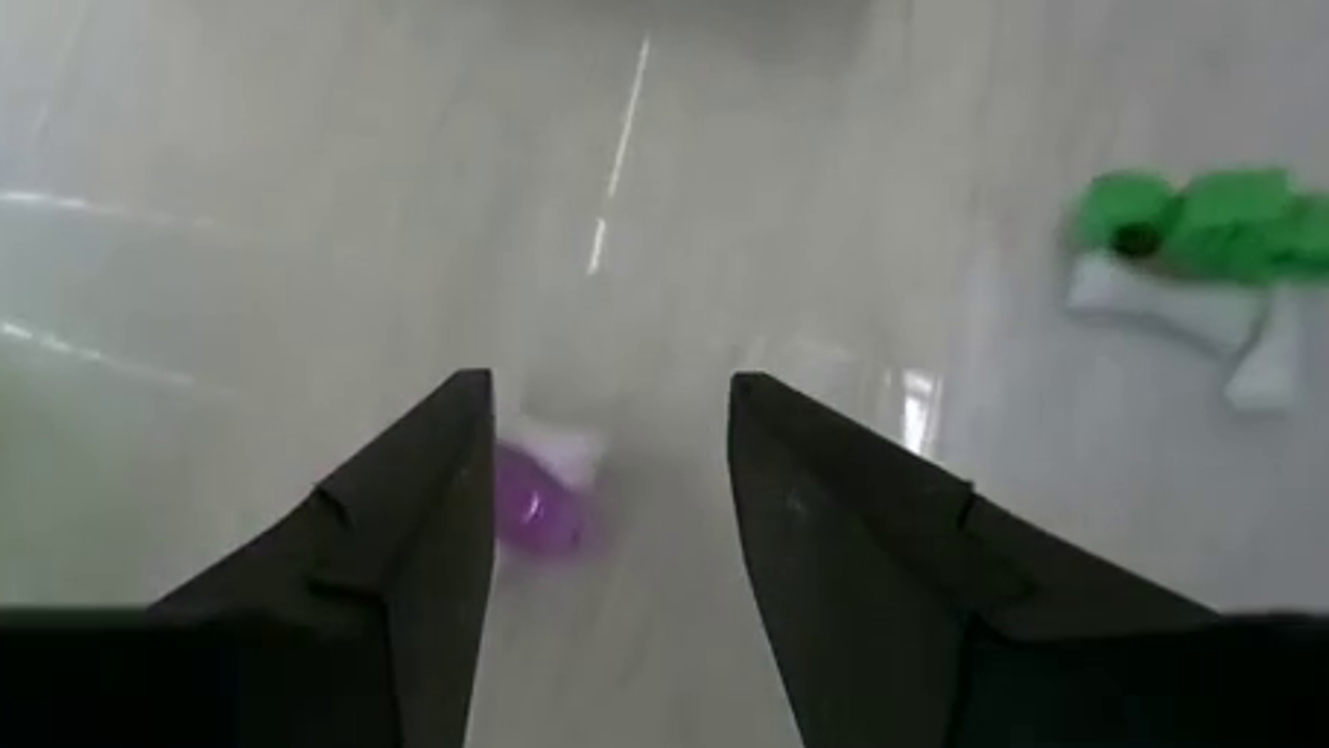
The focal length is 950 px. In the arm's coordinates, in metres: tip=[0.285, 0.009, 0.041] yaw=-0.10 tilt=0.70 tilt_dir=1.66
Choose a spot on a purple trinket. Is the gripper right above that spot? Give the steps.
Purple trinket: at (535, 498)
Where the gripper would land: (638, 461)
Offset right in the picture ~ -0.017 m
Offset up in the picture ~ -0.006 m
Picture right, in the arm's axes = (cos(yaw), sin(yaw)) = (cos(-0.10), sin(-0.10)) = (0.995, -0.100)
Picture up, in the arm's axes = (-sin(yaw), cos(yaw)) = (0.100, 0.995)
Move = offset right * picture right + offset up * picture up = -0.017 * (0.995, -0.100) + (-0.006) * (0.100, 0.995) = (-0.018, -0.004) m
Target = tip + move = (0.285, 0.009) + (-0.018, -0.004) = (0.267, 0.005) m
Length of the move = sqrt((-0.018)**2 + (-0.004)**2) = 0.018 m
Lined up (within 0.02 m)? 0.018 < 0.02, so yes
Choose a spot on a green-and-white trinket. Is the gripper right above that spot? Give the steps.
Green-and-white trinket: at (1222, 241)
Where the gripper would land: (638, 461)
Offset right in the picture ~ 0.086 m
Offset up in the picture ~ 0.028 m
Picture right, in the arm's axes = (cos(yaw), sin(yaw)) = (cos(-0.10), sin(-0.10)) = (0.995, -0.100)
Picture up, in the arm's axes = (-sin(yaw), cos(yaw)) = (0.100, 0.995)
Move = offset right * picture right + offset up * picture up = 0.086 * (0.995, -0.100) + 0.028 * (0.100, 0.995) = (0.088, 0.019) m
Target = tip + move = (0.285, 0.009) + (0.088, 0.019) = (0.373, 0.028) m
Length of the move = sqrt(0.088**2 + 0.019**2) = 0.090 m
Lined up (within 0.02 m)? 0.090 >= 0.02, so no
